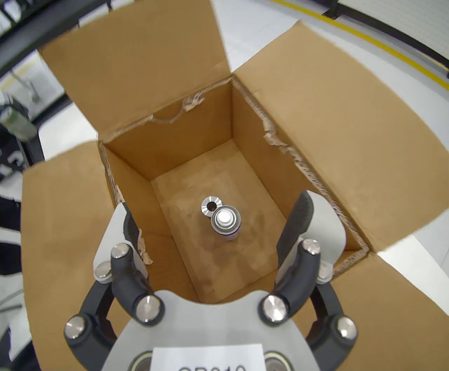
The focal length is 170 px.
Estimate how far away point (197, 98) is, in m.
0.26
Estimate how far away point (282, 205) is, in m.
0.31
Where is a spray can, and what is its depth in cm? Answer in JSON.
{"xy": [225, 220], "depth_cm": 23.8}
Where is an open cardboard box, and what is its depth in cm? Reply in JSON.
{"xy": [147, 63], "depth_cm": 21.9}
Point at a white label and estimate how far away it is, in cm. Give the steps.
Position in the image: (208, 356)
Endpoints: (152, 357), (263, 357)
Apparent span = 263 − 152 = 111 px
Real span ≈ 3.4 cm
Depth = focal length × real span / apparent span = 170 × 3.4 / 111 = 5.2 cm
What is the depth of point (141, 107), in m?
0.25
